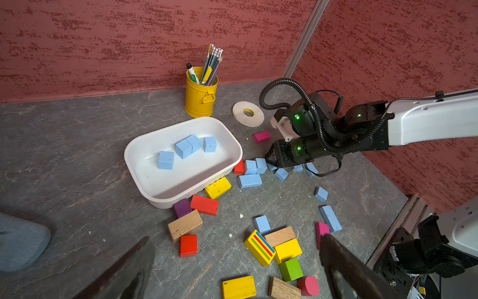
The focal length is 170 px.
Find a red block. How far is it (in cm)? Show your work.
Location: (206, 206)
Edges: (191, 202), (218, 208)
Apparent span = √((218 − 191)² + (208 − 202)²) = 28 px
Actual span ≈ 6.0 cm
Depth = focal length × actual span / apparent span = 170 × 6.0 / 28 = 36.4 cm
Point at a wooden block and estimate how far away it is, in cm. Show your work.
Location: (186, 224)
Edges: (180, 217), (189, 233)
Apparent span = √((189 − 180)² + (233 − 217)²) = 18 px
Actual span ≈ 3.3 cm
Depth = focal length × actual span / apparent span = 170 × 3.3 / 18 = 31.2 cm
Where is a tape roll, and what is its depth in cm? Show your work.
Location: (243, 107)
Edges: (232, 109), (264, 119)
Apparent span = √((264 − 232)² + (119 − 109)²) = 34 px
Actual span ≈ 12.1 cm
Depth = focal length × actual span / apparent span = 170 × 12.1 / 34 = 60.5 cm
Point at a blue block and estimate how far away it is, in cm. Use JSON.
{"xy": [326, 210], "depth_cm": 45.2}
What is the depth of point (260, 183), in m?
0.450
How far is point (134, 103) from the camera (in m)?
0.509
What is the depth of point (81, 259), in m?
0.276
